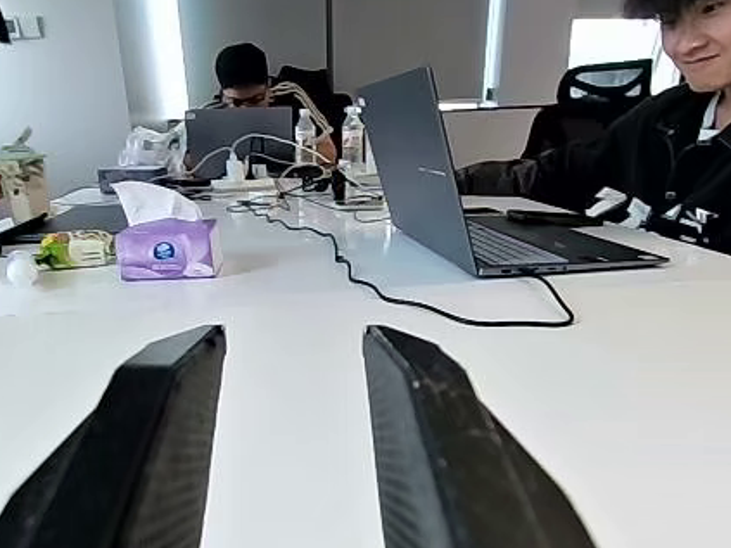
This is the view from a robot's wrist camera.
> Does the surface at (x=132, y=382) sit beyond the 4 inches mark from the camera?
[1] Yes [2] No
2
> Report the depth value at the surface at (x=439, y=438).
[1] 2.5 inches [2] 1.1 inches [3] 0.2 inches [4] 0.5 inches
1
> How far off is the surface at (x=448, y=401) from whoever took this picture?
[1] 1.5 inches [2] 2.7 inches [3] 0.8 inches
2
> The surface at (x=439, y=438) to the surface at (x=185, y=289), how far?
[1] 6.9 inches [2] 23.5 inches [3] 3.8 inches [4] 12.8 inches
2
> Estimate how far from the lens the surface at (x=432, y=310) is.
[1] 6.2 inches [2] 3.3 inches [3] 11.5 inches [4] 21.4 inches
4
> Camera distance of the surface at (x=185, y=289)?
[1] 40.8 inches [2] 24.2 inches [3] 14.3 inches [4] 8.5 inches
2
